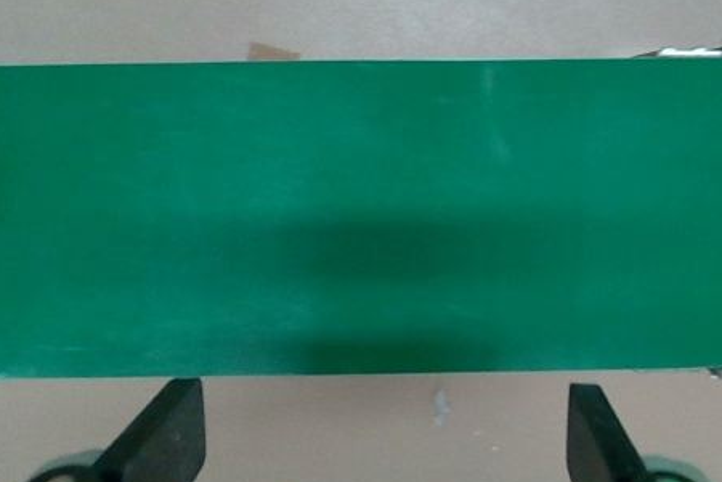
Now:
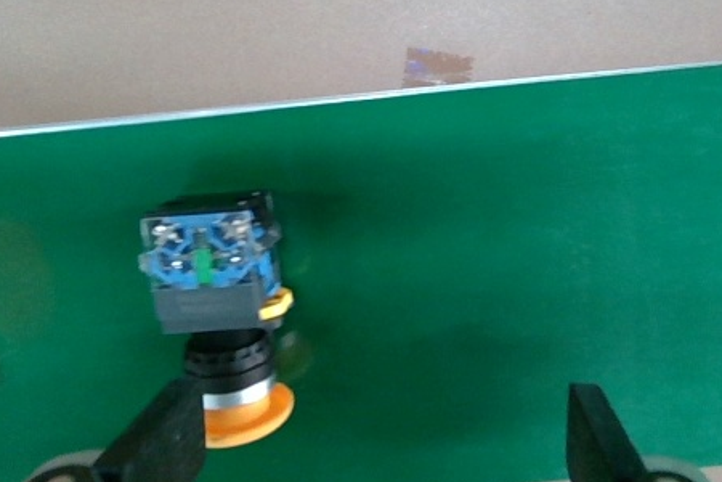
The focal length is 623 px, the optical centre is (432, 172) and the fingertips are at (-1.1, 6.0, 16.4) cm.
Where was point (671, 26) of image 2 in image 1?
[457, 39]
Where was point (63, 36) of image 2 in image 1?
out of view
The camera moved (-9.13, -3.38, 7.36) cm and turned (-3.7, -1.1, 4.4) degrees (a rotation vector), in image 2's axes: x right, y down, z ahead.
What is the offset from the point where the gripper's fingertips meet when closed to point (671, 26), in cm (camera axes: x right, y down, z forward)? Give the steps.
Same point in image 1: (457, 39)
Lens distortion: small
Without the rotation = (457, 39) rotated by (3.7, 1.1, -4.4) degrees = (457, -6)
Shift in x = 457 - 671 = -214 px
Pixels from centre = 457 - 432 = 25 px
Depth = (focal length × move right - pixels from centre × move ahead) / shift = (623 × (-9.13) - 25 × 7.36) / (-214) = (-5687.99 - 184) / (-214) = -5871.99 / (-214) = 27.4 cm
Right of the camera = (x - centre x) × depth / focal length = (671 - 432) × 27.4 / 623 = 10.5 cm
Down from the camera = (y - centre y) × depth / focal length = (26 - 172) × 27.4 / 623 = -6.4 cm
Offset = (right, down, depth) - fingertips = (10.5, -6.4, 27.4) - (-1.1, 6.0, 16.4) = (11.6, -12.4, 11.0) cm
If I closed now, would that point be between the fingertips? no
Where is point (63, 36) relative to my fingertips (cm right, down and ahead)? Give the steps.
Same point in image 1: out of view, so can't triangulate
Depth ≈ 27.2 cm
Right of the camera ≈ -16.3 cm
Down from the camera ≈ -6.0 cm
Offset = (right, down, depth) - fingertips = (-16.3, -6.0, 27.2) - (-1.1, 6.0, 16.4) = (-15.2, -12.0, 10.8) cm
If I closed now, would that point be between the fingertips? no
